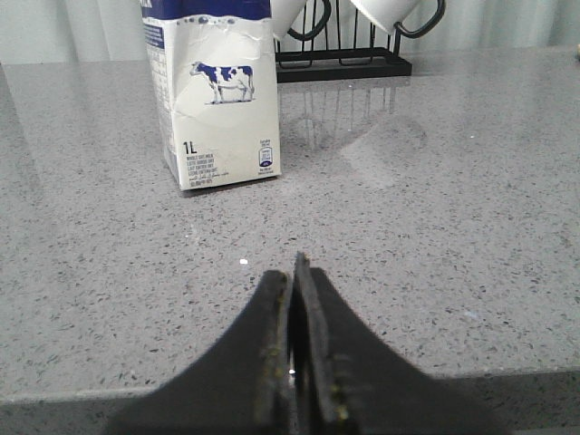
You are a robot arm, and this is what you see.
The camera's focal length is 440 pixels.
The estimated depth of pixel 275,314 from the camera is 9.2cm.
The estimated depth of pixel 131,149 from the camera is 39.2cm.
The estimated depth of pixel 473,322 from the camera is 19.8cm.
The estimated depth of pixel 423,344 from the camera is 18.8cm.
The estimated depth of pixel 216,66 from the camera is 27.7cm.
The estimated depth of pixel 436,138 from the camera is 39.5cm.
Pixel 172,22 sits 25.7cm from the camera.
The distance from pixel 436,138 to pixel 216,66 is 21.4cm.
